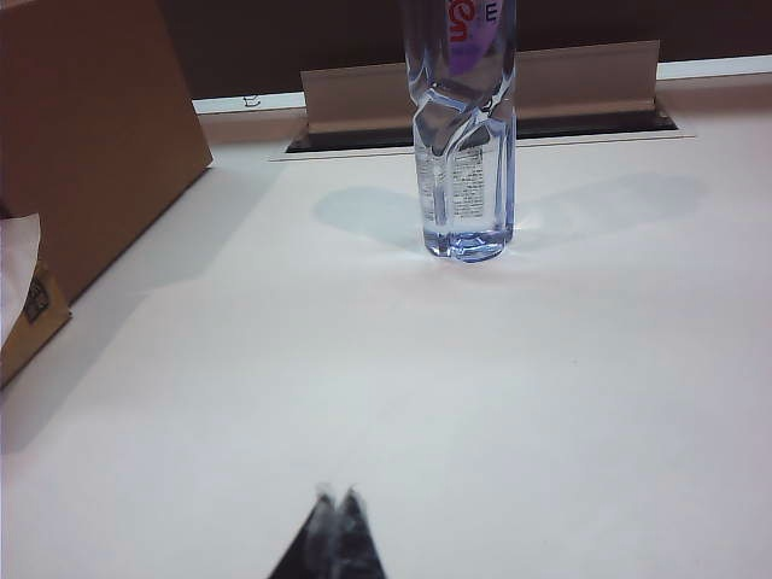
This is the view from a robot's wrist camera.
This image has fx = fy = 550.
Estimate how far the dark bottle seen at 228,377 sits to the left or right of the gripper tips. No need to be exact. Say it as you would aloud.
no dark bottle visible
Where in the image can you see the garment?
not visible
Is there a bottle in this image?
yes
